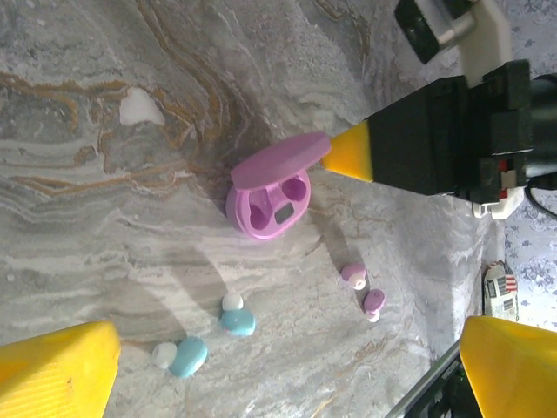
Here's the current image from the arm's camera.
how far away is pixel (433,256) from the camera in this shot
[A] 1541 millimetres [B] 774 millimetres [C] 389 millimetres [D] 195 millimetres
[C]
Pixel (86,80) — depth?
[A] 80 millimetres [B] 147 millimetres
[B]
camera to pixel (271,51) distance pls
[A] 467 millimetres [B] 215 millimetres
[B]
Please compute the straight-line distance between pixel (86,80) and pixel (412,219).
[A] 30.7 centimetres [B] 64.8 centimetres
[A]
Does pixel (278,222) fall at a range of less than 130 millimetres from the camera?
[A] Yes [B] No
[B]
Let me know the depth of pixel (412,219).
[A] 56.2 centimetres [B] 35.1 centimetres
[B]
